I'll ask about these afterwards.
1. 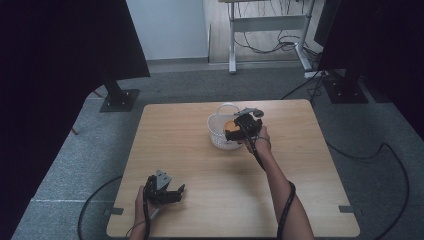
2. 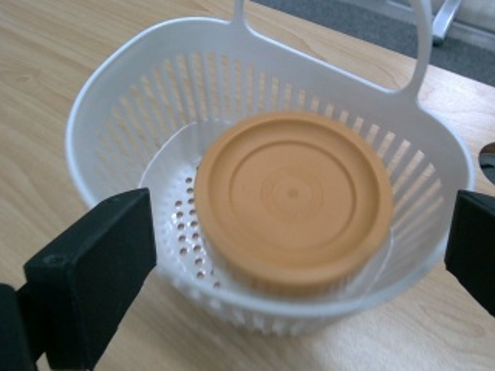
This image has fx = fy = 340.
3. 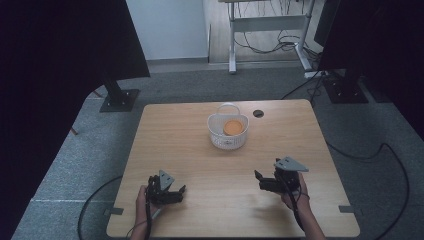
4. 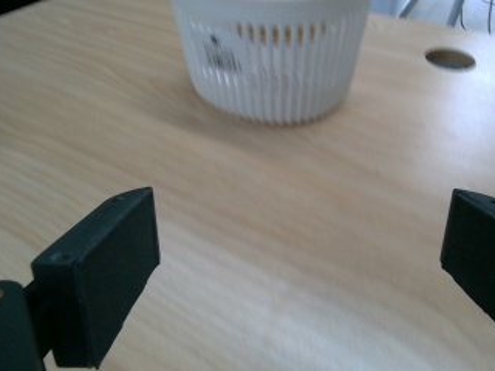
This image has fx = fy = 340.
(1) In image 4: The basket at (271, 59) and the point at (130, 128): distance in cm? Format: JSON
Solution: {"value_cm": 13.1}
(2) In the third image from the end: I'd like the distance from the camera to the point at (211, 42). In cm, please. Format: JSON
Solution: {"value_cm": 17.6}
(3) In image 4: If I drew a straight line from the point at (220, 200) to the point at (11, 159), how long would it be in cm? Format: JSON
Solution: {"value_cm": 17.0}
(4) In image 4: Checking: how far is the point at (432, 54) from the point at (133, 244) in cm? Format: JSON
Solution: {"value_cm": 38.8}
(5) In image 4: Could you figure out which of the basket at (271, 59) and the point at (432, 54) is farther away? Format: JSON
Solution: {"value": "point at (432, 54)"}
